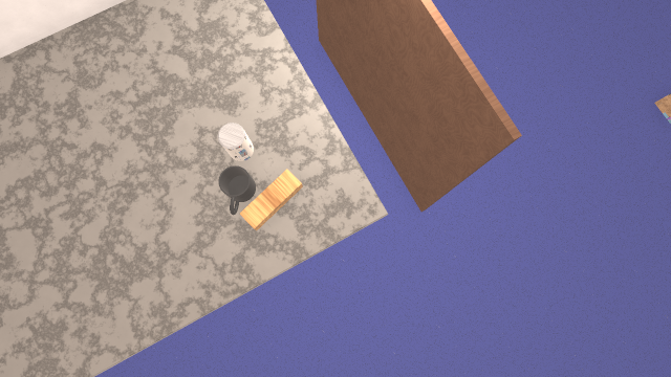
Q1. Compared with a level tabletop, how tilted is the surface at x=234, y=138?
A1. Roughly 1 degree

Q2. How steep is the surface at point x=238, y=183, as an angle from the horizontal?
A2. Roughly 1 degree

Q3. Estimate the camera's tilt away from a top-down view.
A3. Roughly 12 degrees

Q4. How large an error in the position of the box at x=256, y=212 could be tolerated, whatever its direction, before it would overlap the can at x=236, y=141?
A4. Roughly 10.1 centimetres

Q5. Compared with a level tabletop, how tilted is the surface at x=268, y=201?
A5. Roughly 0 degrees

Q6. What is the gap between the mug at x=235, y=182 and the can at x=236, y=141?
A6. Roughly 3.3 centimetres

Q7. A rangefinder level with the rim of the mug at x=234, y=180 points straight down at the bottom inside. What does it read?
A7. Roughly 8.1 centimetres

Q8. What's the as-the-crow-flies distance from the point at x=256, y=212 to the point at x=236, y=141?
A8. Roughly 18.1 centimetres

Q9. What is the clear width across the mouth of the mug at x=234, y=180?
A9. Roughly 7.0 centimetres

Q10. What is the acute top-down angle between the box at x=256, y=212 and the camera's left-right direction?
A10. Roughly 45 degrees

